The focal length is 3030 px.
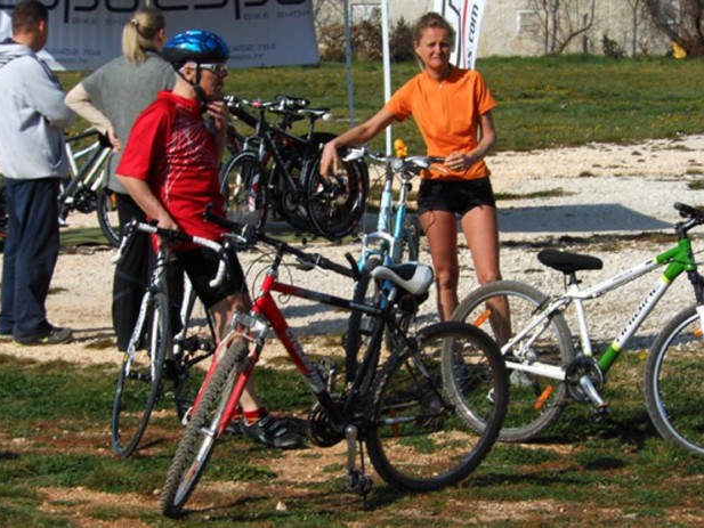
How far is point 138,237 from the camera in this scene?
15.9 meters

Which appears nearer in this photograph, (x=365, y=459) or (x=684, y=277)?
(x=365, y=459)

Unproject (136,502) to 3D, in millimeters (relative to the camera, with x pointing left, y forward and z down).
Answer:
(854, 12000, 944)

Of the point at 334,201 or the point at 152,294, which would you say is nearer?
the point at 152,294

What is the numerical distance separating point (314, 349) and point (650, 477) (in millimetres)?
5133

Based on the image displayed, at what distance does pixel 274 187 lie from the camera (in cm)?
2534

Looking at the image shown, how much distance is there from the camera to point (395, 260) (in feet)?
50.4

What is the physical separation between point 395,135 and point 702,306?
97.1 feet

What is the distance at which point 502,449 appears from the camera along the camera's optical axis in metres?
13.6

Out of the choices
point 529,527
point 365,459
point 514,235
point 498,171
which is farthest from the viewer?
point 498,171

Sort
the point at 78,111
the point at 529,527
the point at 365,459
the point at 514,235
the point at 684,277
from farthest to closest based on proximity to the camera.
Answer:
the point at 514,235 > the point at 684,277 > the point at 78,111 > the point at 365,459 > the point at 529,527

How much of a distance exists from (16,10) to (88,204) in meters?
7.43

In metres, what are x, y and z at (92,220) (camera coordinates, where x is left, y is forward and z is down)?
(2.33, 27.31, -0.39)

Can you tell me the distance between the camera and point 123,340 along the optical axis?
54.4ft

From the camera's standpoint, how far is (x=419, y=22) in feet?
49.6

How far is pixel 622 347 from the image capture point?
44.0ft

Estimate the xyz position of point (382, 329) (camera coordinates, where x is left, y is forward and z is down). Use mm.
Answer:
(-123, 12125, 260)

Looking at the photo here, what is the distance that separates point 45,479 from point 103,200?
11186 mm

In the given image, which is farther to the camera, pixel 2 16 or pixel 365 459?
pixel 2 16

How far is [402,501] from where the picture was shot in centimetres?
1200

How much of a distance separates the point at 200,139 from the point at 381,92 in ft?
155

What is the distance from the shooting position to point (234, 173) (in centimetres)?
2578

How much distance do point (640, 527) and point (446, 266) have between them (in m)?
4.36
